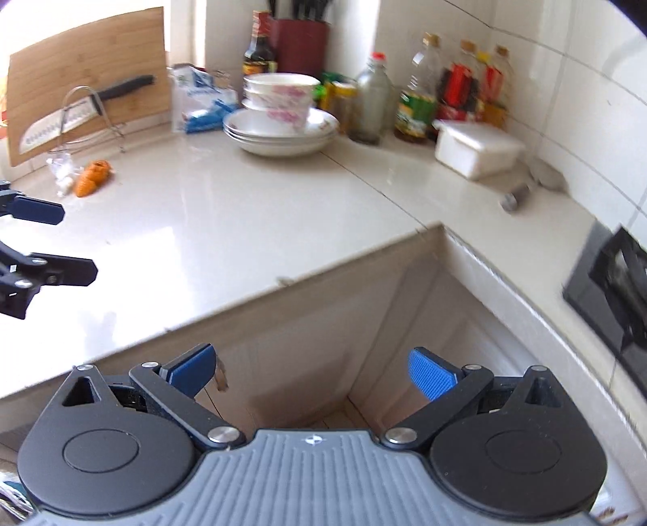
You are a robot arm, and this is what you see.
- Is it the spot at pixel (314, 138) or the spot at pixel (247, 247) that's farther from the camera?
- Looks like the spot at pixel (314, 138).
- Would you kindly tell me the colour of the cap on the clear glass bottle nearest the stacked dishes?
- Red
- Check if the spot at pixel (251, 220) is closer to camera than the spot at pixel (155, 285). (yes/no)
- No.
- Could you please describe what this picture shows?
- A gripper with two black jaws and blue pads is held near a pale tiled kitchen counter holding stacked dishes, bottles, a knife by a wooden board, and a small orange item.
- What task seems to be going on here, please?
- Possibly a kitchen task, but it's unclear which
